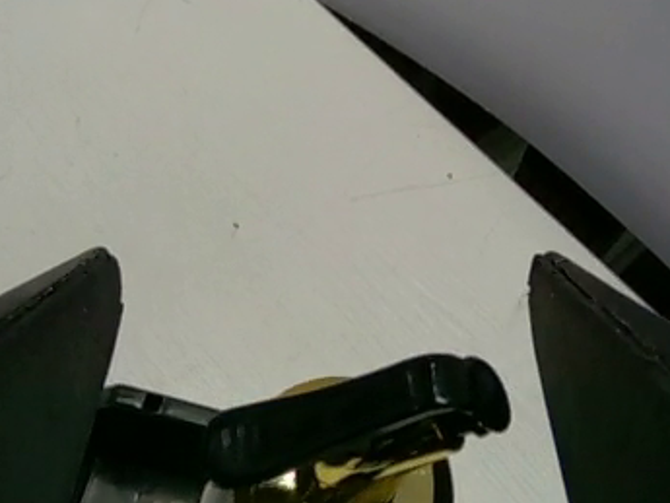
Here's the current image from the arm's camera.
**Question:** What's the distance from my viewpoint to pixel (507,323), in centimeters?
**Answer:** Its depth is about 44.7 centimeters.

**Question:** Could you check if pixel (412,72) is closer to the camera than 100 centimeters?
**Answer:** Yes

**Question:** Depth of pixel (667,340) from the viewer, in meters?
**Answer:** Roughly 0.098 meters from the viewpoint.

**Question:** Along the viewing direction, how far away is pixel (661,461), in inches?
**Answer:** Its depth is about 3.5 inches.

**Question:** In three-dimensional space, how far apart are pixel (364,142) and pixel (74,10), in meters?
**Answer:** My estimate is 0.226 meters.

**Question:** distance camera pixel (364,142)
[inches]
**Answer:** It's about 19.7 inches away.

